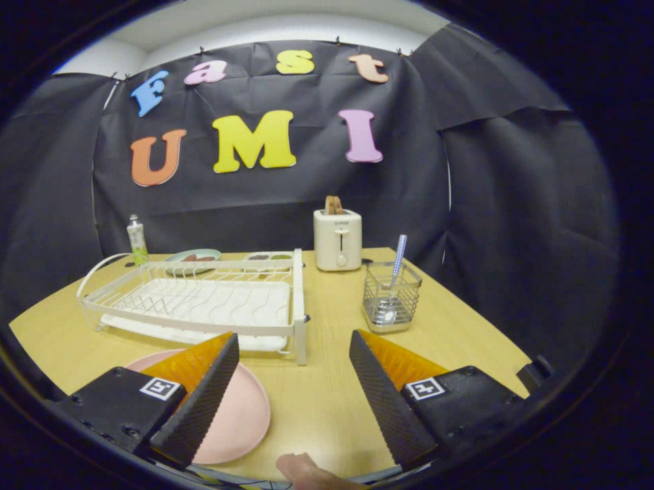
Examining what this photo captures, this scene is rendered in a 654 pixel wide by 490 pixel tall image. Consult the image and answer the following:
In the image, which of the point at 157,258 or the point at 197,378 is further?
the point at 157,258

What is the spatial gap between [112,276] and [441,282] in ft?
4.69

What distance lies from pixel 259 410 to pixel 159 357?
156mm

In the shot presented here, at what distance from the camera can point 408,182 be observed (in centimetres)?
91.4

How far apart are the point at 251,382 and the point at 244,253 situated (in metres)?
0.75

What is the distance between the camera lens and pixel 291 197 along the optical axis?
0.87 metres

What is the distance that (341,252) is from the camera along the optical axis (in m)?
0.60

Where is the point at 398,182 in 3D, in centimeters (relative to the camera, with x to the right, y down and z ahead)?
(32.9, -32.1, 91.1)

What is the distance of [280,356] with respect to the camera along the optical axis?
273 mm

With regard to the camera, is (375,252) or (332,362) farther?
(375,252)

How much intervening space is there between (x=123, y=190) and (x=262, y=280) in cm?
90.0

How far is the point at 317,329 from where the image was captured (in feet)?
1.18

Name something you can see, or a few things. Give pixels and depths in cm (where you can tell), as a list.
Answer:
- plate [240,415]
- basket [391,296]: 35.6 cm
- table [318,401]: 19.0 cm
- rack [196,299]: 40.3 cm
- toaster [338,239]: 59.1 cm

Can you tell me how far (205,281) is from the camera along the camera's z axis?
483 millimetres

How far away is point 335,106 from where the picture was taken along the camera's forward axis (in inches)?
31.44

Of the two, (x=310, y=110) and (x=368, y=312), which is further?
(x=310, y=110)

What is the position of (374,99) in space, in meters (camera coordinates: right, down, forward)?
(0.258, -0.790, 0.800)

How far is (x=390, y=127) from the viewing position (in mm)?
846
